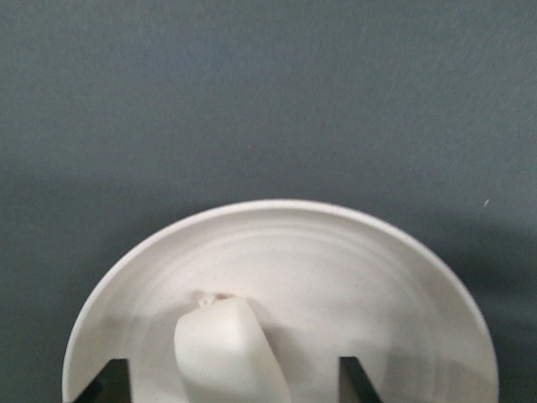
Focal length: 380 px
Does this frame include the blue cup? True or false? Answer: False.
